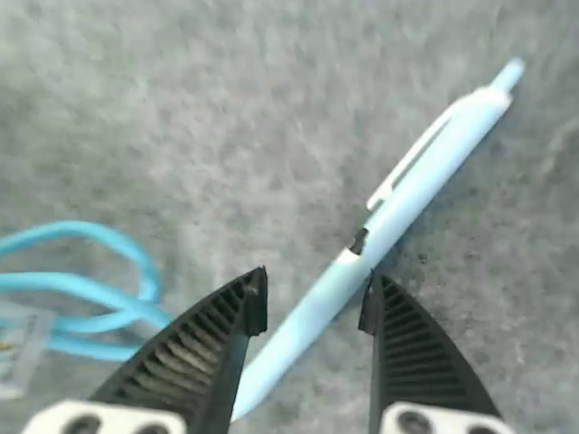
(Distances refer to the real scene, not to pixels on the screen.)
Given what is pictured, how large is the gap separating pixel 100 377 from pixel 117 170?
0.258ft

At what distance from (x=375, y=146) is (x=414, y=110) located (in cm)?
1.6

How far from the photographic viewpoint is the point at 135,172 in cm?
15.3

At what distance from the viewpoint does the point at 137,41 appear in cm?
15.3

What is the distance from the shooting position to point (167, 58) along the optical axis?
15.0 centimetres

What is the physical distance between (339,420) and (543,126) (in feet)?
0.361

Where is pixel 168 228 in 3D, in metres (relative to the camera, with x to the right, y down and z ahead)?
(-0.043, 0.004, 0.150)

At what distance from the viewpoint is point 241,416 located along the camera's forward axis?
0.145 m

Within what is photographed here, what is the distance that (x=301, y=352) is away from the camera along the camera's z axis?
0.453 ft

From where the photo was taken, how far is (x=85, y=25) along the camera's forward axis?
0.519 ft

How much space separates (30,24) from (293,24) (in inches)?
4.21

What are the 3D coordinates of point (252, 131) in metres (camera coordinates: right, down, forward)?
(-0.012, -0.029, 0.142)

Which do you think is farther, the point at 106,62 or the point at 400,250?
the point at 106,62

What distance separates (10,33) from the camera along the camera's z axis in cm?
16.7

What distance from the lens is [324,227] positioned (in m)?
0.136

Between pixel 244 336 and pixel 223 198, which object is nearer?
pixel 244 336

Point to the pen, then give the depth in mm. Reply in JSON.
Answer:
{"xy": [400, 203], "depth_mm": 126}
